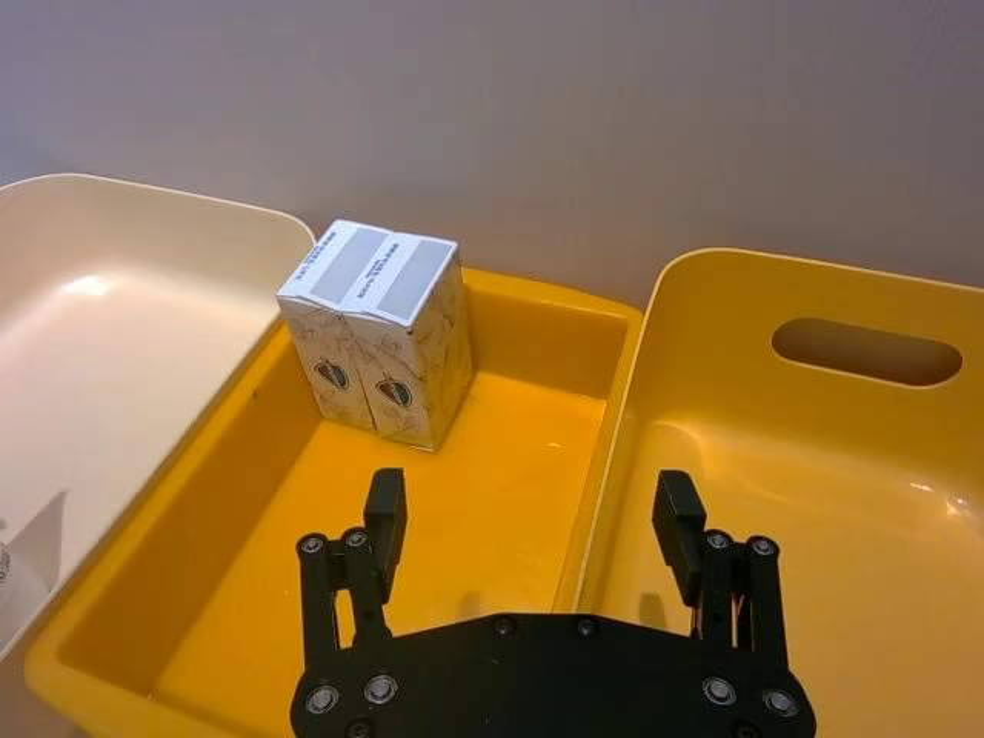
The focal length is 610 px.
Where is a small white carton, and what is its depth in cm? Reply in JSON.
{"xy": [374, 300], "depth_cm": 27.0}
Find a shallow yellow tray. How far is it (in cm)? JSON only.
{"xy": [172, 641], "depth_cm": 26.7}
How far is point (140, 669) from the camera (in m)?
0.251
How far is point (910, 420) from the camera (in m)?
0.294
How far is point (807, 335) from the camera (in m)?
0.291
